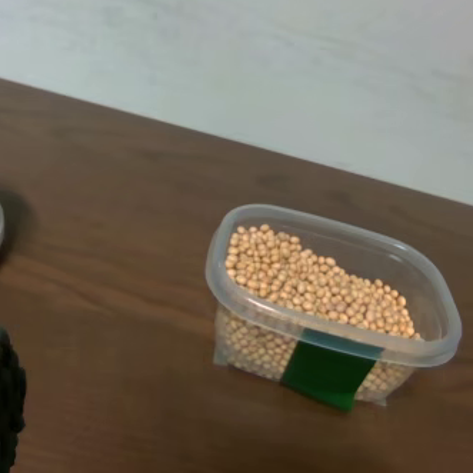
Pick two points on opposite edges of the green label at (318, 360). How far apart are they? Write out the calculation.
Real size: about 4.5 cm
Endpoints: (294, 349), (362, 380)
Apparent size = sqrt((362 - 294)^2 + (380 - 349)^2) = 75 px
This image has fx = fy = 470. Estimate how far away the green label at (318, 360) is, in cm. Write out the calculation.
Distance from the camera = focal length * real size / apparent size = 470 * 4.5 / 75 = 28.2 cm
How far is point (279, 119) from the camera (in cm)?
59.7
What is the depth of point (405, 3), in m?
0.515
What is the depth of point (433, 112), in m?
0.571
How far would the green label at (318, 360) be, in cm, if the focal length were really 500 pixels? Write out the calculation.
Distance from the camera = focal length * real size / apparent size = 500 * 4.5 / 75 = 30.0 cm
